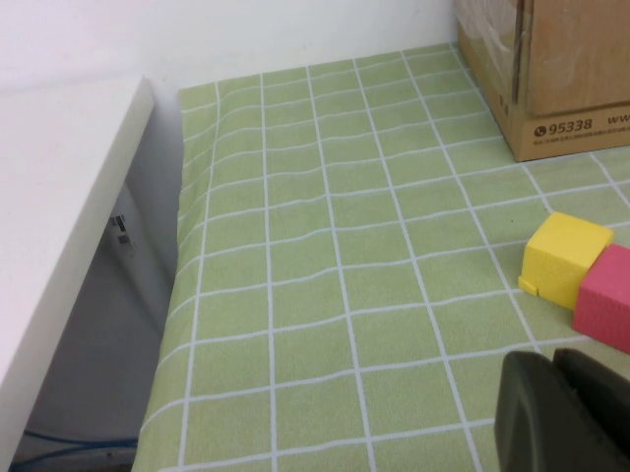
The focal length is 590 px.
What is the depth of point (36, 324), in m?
0.376
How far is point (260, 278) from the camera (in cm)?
39.7
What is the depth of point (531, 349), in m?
0.321
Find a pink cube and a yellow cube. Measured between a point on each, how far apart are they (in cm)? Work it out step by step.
Pink cube: pixel (602, 307), depth ≈ 30.1 cm
Yellow cube: pixel (567, 245), depth ≈ 32.5 cm
Offset across the image ≈ 3.2 cm
Depth offset = 32.5 - 30.1 = 2.4 cm
Straight-line distance = √(offset across the image² + depth offset²) = √(3.2² + 2.4²) = 4.0 cm
